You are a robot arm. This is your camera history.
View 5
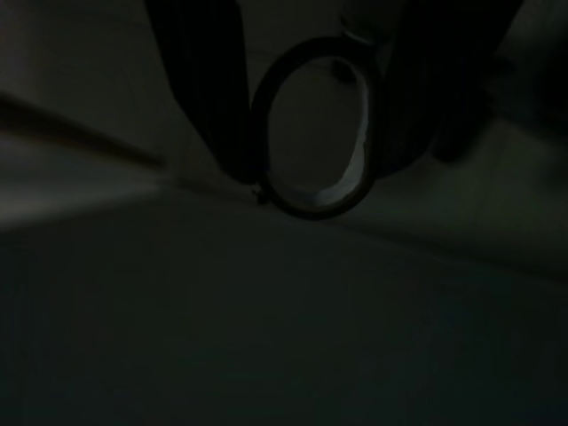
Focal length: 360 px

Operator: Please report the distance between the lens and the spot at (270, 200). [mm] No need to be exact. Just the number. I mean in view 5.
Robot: 91
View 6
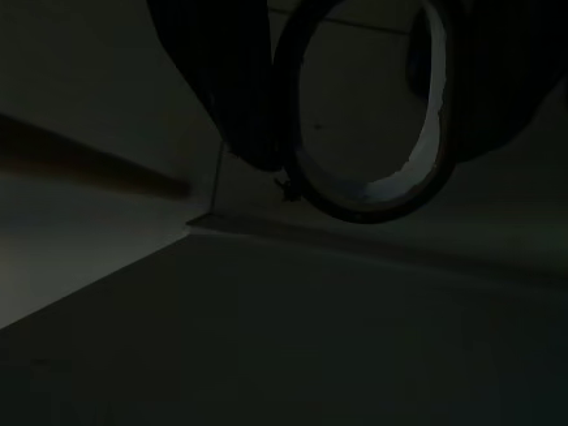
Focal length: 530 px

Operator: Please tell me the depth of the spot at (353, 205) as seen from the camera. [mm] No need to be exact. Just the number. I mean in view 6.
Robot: 94
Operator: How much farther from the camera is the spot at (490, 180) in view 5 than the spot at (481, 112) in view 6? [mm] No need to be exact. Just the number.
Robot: 522
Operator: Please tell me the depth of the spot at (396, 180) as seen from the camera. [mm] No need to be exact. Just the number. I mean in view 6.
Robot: 98
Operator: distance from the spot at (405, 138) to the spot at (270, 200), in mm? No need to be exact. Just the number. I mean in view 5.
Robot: 35
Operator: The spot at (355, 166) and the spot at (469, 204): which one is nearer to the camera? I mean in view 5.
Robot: spot at (355, 166)
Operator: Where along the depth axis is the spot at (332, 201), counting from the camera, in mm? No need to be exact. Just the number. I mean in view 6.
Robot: 93
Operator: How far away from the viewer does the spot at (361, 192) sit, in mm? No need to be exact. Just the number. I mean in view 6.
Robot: 98
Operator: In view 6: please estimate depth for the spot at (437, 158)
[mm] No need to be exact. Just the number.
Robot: 87
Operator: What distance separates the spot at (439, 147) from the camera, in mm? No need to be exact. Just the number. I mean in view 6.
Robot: 86
